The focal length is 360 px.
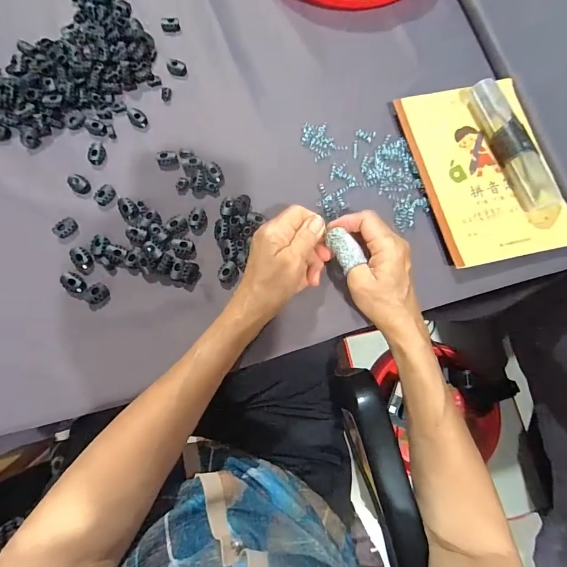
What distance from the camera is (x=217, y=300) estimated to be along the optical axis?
0.360 metres

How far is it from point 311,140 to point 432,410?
30.8 centimetres

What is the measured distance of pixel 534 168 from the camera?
1.223 ft

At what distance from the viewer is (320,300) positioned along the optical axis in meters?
0.364

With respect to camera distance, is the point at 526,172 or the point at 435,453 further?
the point at 526,172

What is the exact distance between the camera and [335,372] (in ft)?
1.457

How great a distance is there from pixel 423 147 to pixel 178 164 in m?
0.271

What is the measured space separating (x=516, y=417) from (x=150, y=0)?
90.7cm

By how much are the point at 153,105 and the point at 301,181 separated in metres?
0.193

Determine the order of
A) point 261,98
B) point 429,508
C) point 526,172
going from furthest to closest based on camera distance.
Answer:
point 261,98 → point 526,172 → point 429,508

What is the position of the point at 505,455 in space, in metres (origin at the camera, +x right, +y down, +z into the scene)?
(0.445, 0.343, 0.696)

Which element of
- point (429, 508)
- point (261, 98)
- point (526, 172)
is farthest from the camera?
point (261, 98)

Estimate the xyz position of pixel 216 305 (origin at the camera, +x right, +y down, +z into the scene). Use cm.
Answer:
(-6.5, 2.2, 35.8)

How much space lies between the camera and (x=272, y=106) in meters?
0.428

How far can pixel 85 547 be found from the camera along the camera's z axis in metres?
0.239

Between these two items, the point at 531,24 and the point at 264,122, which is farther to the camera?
the point at 531,24

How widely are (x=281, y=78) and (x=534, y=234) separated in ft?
1.097

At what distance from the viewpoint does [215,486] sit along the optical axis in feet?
0.957

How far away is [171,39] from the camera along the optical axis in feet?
1.504

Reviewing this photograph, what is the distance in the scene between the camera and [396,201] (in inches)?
15.56

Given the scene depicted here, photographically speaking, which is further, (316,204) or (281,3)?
(281,3)

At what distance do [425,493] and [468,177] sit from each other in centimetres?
32.3

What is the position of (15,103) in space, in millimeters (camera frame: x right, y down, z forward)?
(-286, -193, 408)
